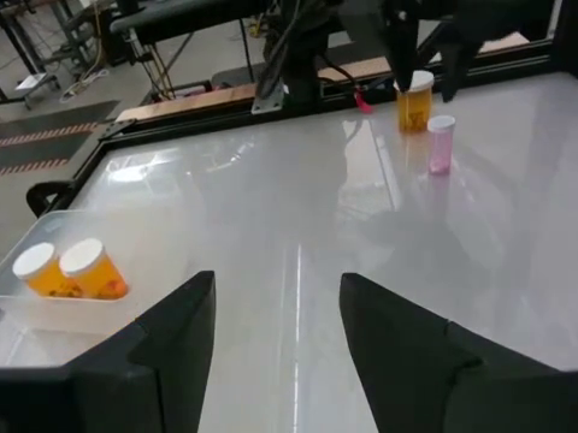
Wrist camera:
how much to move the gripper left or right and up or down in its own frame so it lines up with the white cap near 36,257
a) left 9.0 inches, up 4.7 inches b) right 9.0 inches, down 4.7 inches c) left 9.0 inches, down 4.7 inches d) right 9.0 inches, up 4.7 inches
c
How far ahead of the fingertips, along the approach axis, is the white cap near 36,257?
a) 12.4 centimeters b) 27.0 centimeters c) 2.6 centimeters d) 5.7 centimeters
b
